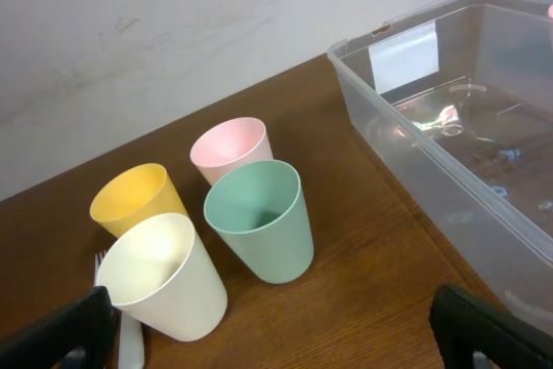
Q: How far to the left or right of where the gripper is pointing is the container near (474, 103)?
(A) right by 22.2 centimetres (B) left by 22.2 centimetres
A: (A) right by 22.2 centimetres
Q: how far forward must the claw go to be level with the container
(A) 18.3 centimetres (B) 50.9 centimetres (C) 30.5 centimetres
A: (C) 30.5 centimetres
